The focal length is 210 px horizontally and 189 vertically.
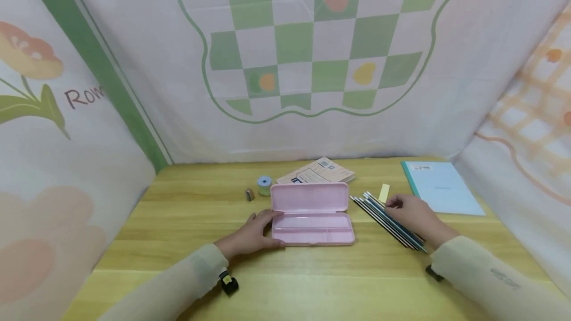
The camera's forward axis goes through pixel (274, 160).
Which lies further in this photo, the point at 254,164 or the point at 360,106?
the point at 254,164

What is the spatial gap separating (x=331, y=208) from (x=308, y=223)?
7.6cm

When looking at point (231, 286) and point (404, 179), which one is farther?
point (404, 179)

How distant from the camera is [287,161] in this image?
31.17 inches

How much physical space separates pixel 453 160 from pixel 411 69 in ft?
1.275

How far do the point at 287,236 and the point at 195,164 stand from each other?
18.79 inches

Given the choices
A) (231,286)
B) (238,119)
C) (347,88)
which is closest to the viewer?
(231,286)

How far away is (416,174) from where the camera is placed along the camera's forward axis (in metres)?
0.657

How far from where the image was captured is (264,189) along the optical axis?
676 millimetres

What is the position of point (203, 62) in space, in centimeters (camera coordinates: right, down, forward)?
(-17.2, -26.4, 51.5)

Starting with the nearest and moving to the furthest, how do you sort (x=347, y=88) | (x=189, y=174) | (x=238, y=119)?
(x=347, y=88) → (x=238, y=119) → (x=189, y=174)

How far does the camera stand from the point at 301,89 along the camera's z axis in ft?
1.833

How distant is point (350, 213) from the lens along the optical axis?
0.585 m

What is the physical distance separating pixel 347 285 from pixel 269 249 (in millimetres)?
187

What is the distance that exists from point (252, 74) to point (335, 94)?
22.4 centimetres

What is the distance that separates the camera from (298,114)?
0.627 metres

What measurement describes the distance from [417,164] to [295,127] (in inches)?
16.66

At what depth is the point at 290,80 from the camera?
538 millimetres

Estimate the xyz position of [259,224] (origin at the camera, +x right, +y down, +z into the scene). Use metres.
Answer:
(-0.037, 0.171, 0.512)

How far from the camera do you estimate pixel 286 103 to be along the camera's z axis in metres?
0.592

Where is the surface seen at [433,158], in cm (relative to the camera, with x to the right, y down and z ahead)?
(52.0, -0.6, 69.6)

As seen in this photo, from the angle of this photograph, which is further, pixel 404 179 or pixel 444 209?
pixel 404 179

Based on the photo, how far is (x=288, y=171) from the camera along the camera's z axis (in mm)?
748
